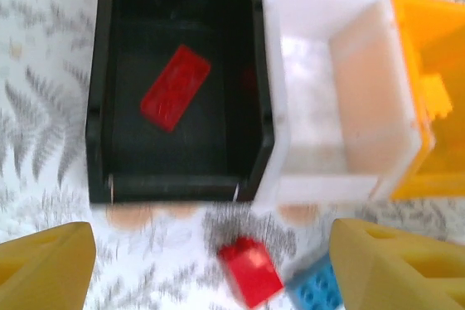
Question: To make the centring error on the blue lego located at <315, 290> worse, should the camera be rotated left or right?
Answer: left

Question: Measured horizontally, which side edge of the photo is a longer distance from the blue lego located at <315, 290>: left or right?
Answer: left

